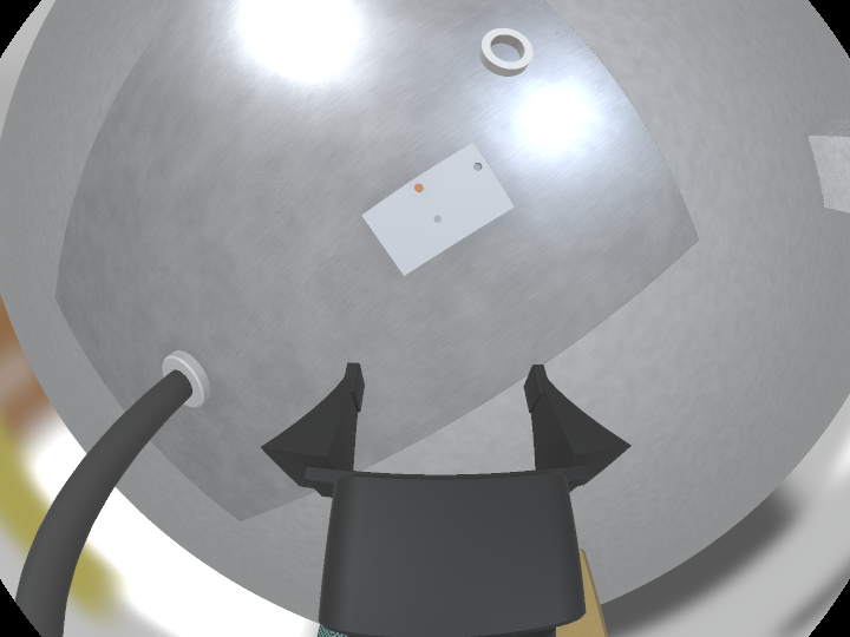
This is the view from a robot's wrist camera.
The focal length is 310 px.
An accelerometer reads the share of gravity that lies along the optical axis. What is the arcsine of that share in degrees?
Around 69 deg.

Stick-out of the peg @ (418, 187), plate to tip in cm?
Around 0.6 centimeters.

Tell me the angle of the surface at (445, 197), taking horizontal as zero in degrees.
Around 0 deg.

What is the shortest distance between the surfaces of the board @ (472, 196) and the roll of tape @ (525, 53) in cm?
Around 7.9 centimeters.

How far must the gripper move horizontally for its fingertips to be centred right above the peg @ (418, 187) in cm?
Around 9.7 centimeters.

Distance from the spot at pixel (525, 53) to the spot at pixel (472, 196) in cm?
Around 15.3 centimeters.

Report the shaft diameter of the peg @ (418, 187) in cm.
Around 0.8 centimeters.

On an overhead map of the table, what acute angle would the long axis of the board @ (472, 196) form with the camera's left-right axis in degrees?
Around 34 deg.

